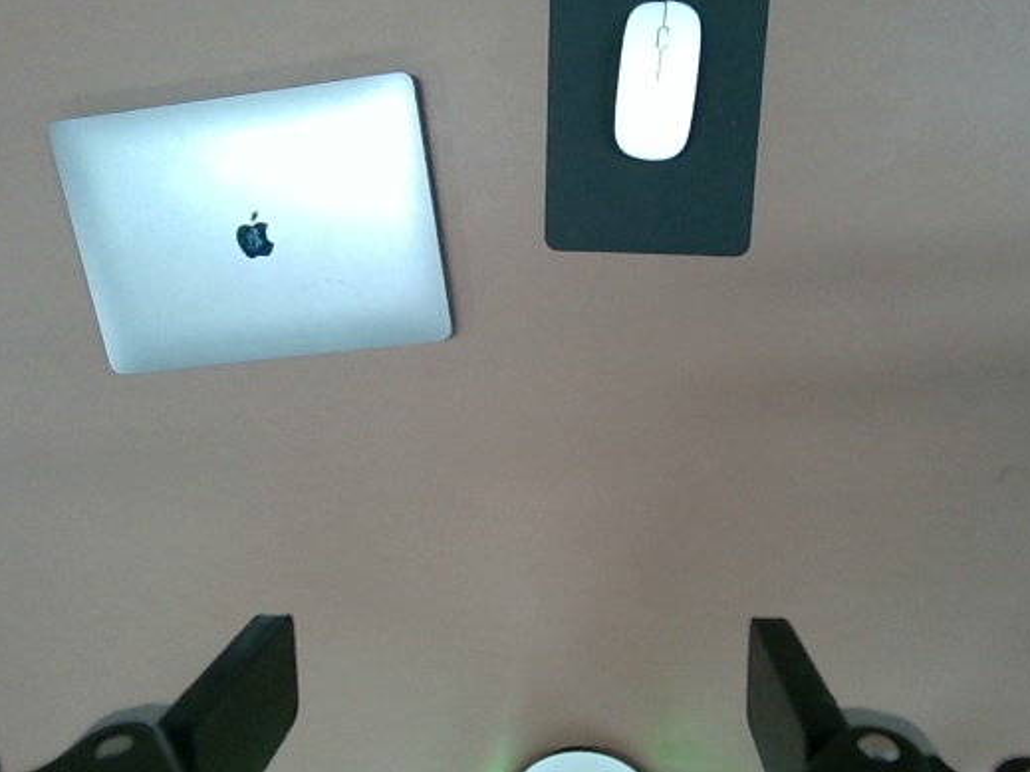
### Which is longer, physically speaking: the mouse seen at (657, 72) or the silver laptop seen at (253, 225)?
The silver laptop

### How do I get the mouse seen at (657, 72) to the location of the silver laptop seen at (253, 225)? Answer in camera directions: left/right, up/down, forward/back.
Left by 32.3 centimeters; down by 10.3 centimeters; forward by 5.4 centimeters

